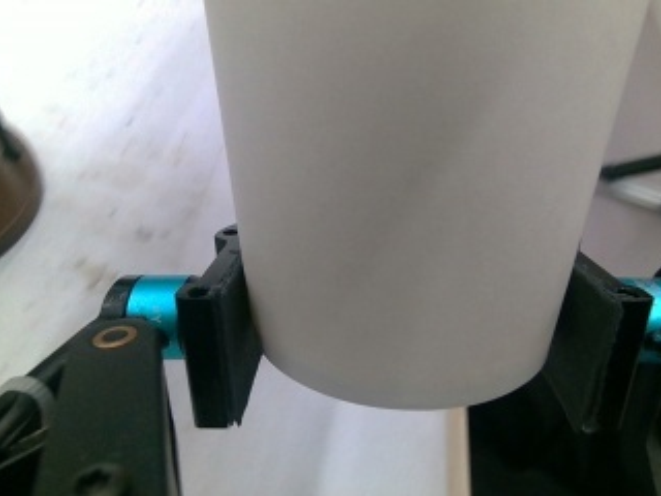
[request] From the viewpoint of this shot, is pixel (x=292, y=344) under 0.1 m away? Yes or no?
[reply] Yes
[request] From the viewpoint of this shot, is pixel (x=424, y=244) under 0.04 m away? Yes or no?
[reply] No
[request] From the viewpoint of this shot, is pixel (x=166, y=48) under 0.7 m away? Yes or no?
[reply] Yes
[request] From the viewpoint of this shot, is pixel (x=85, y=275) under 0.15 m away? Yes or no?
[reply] No
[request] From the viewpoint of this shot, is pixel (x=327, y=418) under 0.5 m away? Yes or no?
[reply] Yes
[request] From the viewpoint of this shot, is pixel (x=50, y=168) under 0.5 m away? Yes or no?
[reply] Yes
